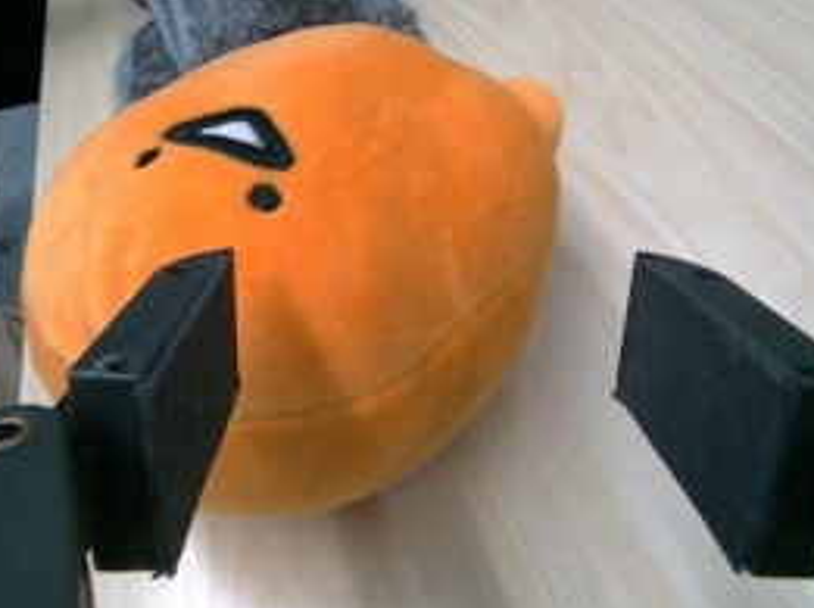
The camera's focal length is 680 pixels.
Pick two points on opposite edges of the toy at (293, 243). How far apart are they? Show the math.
Physical span ≈ 11.4 cm
Opposite edges: (203, 502), (370, 26)
Apparent span = sqrt((370 - 203)^2 + (502 - 26)^2) = 504 px
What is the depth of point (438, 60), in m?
0.17
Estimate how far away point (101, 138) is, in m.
0.14
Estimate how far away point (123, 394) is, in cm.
6.6
